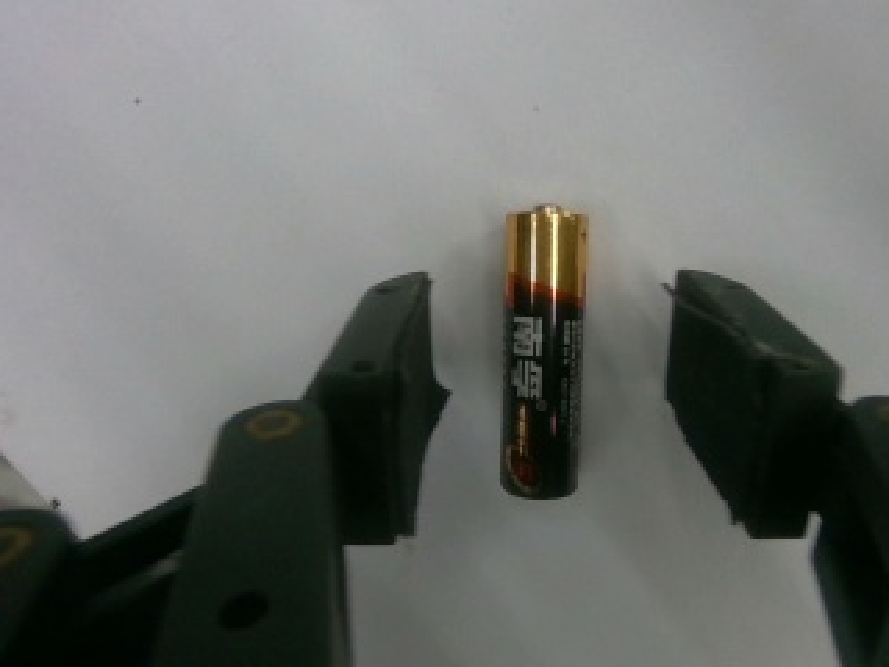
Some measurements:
breadth of the black-and-copper cylindrical battery: 1.3 centimeters.
